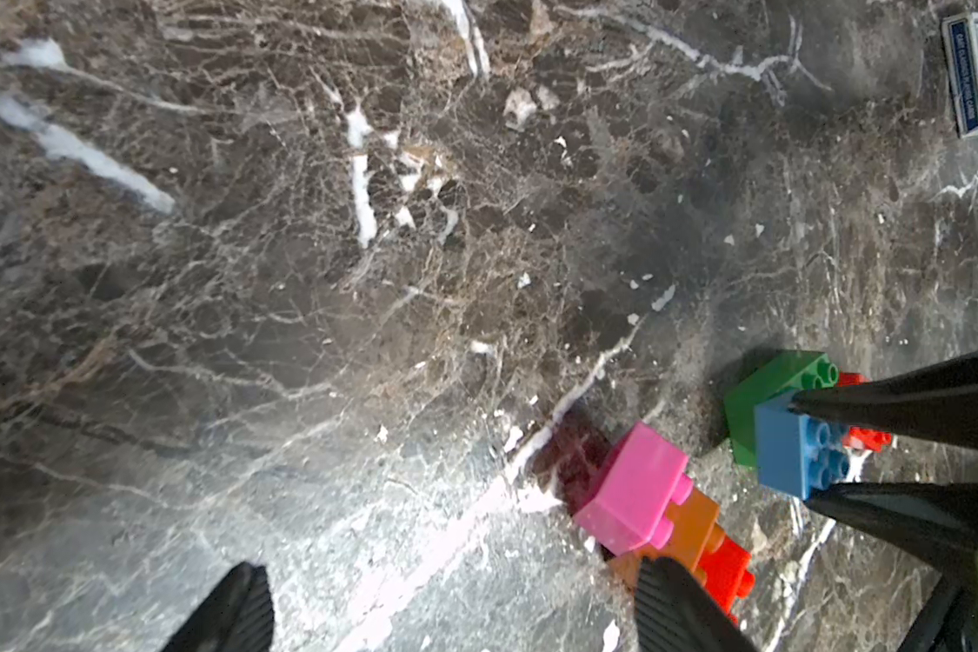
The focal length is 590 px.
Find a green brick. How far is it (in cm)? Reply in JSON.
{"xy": [793, 371], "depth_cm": 27.4}
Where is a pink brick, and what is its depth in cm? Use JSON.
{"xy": [642, 483], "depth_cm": 19.1}
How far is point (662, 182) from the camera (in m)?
0.258
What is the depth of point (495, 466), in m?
0.196
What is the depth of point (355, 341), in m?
0.172
